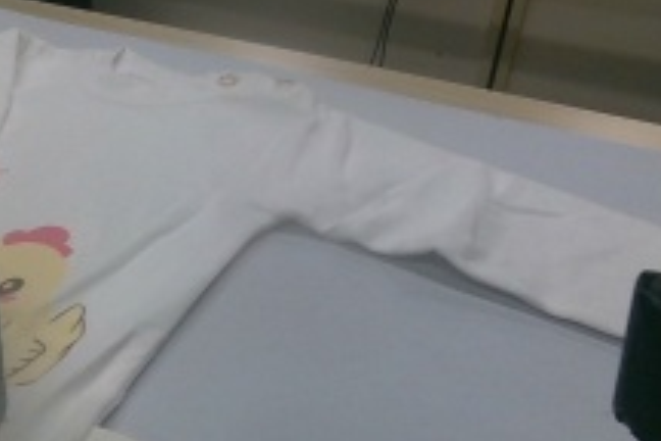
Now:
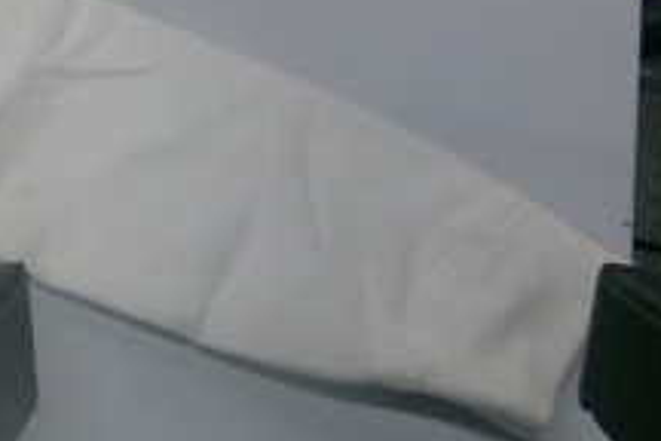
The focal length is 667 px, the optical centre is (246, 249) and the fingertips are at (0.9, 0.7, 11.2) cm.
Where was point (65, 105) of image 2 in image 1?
[513, 223]
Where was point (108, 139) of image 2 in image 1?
[554, 244]
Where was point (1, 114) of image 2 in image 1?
[479, 217]
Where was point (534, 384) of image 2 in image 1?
out of view
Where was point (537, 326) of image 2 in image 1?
out of view
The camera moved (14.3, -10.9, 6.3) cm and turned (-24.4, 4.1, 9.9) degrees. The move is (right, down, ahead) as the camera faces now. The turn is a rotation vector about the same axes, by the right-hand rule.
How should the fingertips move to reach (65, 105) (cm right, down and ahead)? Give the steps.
Same point in image 1: (513, 223)
Lens distortion: small
With the camera's turn undone = (513, 223) rotated by (24.4, -4.1, -9.9) degrees = (454, -128)
Disparity in x = 454 - 65 = 389 px
Pixels from centre = 454 - 246 = 208 px
Depth = (focal length · move right - pixels from centre · move ahead) / disparity = (667 · 14.3 - 208 · 6.3) / 389 = (9538.1 - 1310.4) / 389 = 8227.7 / 389 = 21.2 cm
Right of the camera = (x - centre x) · depth / focal length = (65 - 246) · 21.2 / 667 = -5.8 cm
Down from the camera = (y - centre y) · depth / focal length = (105 - 249) · 21.2 / 667 = -4.6 cm
From the fingertips = (right, down, depth) - fingertips = (-5.8, -4.6, 21.2) - (0.9, 0.7, 11.2) = (-6.7, -5.3, 10.0) cm
Between the fingers? no
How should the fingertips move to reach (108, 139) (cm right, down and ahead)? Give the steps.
Same point in image 1: (554, 244)
Lens distortion: small
With the camera's turn undone = (554, 244) rotated by (24.4, -4.1, -9.9) degrees = (498, -110)
Disparity in x = 498 - 108 = 390 px
Pixels from centre = 498 - 246 = 252 px
Depth = (focal length · move right - pixels from centre · move ahead) / disparity = (667 · 14.3 - 252 · 6.3) / 390 = (9538.1 - 1587.6) / 390 = 7950.5 / 390 = 20.4 cm
Right of the camera = (x - centre x) · depth / focal length = (108 - 246) · 20.4 / 667 = -4.2 cm
Down from the camera = (y - centre y) · depth / focal length = (139 - 249) · 20.4 / 667 = -3.4 cm
From the fingertips = (right, down, depth) - fingertips = (-4.2, -3.4, 20.4) - (0.9, 0.7, 11.2) = (-5.1, -4.1, 9.2) cm
Between the fingers? no
